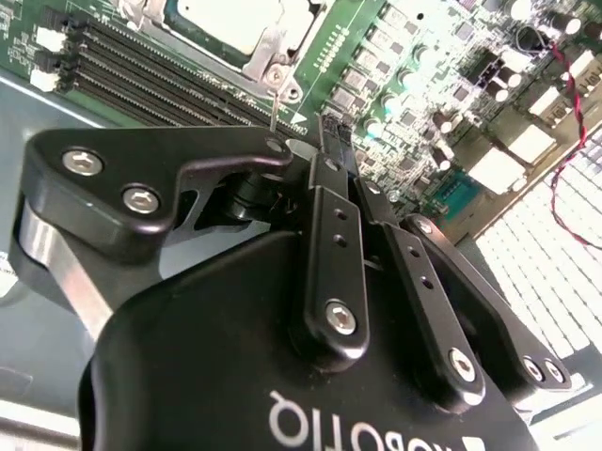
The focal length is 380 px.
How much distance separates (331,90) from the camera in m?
0.191

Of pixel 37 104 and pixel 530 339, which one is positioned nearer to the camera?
pixel 530 339

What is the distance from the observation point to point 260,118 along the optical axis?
7.86 inches

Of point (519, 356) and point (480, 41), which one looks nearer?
point (519, 356)

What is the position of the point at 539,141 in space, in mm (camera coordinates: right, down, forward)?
(114, -39, 174)

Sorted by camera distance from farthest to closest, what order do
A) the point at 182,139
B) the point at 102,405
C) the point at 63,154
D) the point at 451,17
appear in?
the point at 451,17 → the point at 182,139 → the point at 63,154 → the point at 102,405

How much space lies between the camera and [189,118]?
0.655 ft

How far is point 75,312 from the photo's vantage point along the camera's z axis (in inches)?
3.17

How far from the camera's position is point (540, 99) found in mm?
176

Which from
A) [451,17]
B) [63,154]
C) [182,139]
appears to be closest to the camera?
[63,154]

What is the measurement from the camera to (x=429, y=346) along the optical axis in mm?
77

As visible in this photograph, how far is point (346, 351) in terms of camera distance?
0.217 feet

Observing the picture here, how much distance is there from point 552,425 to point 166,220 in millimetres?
129

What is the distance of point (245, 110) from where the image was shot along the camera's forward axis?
0.646 ft

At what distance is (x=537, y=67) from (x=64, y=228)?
21.0 cm

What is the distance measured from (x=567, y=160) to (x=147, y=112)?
0.683ft

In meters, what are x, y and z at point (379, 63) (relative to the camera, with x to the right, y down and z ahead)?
(0.039, -0.078, 0.181)

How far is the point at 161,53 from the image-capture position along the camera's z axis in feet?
0.595

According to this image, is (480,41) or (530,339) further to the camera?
(480,41)

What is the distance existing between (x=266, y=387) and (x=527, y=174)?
17.8cm

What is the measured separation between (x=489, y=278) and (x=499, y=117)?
3.30 inches

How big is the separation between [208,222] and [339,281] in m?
0.051

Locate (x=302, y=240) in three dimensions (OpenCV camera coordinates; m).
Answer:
(0.001, 0.004, 0.093)
